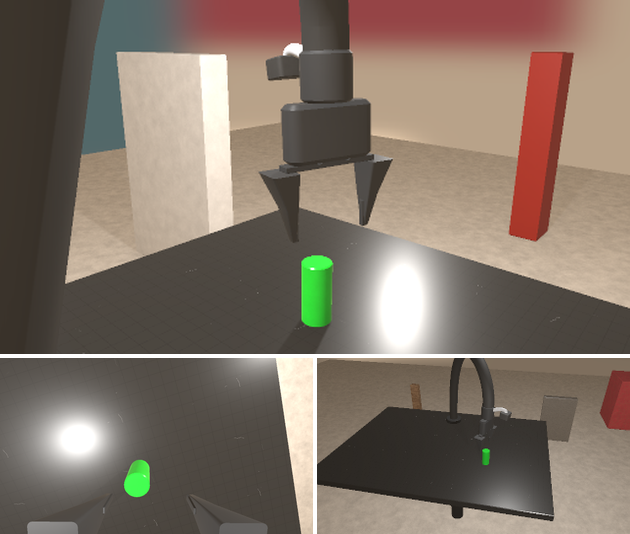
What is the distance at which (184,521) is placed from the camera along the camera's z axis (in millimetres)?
281

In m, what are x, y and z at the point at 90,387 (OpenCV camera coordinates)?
(-0.103, -0.091, 0.235)

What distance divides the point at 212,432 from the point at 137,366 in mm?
162

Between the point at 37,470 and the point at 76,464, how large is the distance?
6.6 centimetres

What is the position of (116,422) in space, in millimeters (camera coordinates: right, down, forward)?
(-66, -39, 245)

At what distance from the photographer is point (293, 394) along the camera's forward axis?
3.477 feet

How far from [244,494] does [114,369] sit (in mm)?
312

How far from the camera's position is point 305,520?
123.0cm

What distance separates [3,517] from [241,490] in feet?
1.41

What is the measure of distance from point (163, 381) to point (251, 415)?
0.514 feet

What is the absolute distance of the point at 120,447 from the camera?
0.25 metres

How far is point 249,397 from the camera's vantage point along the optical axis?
0.822 feet

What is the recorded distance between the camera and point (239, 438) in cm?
26.1

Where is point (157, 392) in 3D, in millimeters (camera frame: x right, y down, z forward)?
(1, -86, 241)

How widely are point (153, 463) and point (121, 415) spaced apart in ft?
0.32

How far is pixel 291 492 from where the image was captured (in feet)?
0.93

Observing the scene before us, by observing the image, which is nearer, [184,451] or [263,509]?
[184,451]

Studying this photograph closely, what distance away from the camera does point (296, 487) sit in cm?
117.7

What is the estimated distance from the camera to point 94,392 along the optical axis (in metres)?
0.24
